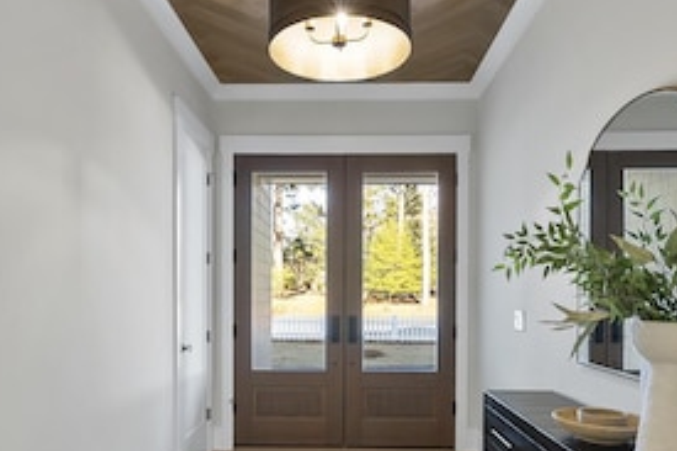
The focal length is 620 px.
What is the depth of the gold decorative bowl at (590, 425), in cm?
191.3
